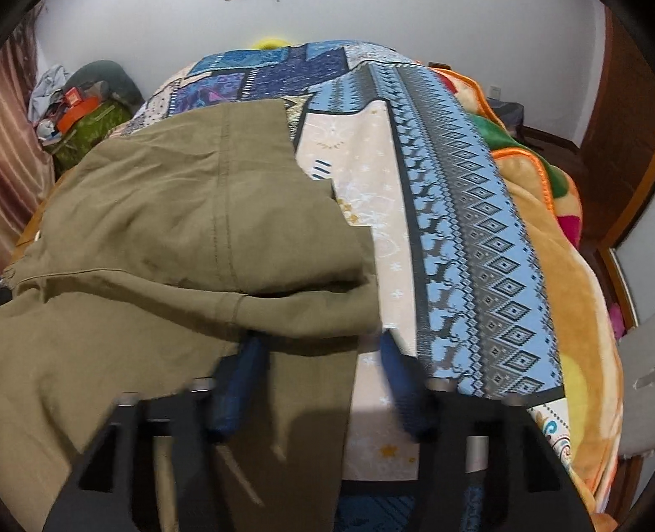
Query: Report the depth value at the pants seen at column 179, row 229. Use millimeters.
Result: 112 millimeters
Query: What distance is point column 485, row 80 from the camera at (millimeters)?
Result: 1005 millimeters
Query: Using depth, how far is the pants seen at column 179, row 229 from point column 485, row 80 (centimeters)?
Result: 171.6 centimeters
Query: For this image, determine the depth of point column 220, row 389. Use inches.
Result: 2.8 inches
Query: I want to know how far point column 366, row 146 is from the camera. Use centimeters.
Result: 20.3 centimeters
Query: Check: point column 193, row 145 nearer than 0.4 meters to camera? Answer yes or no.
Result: yes
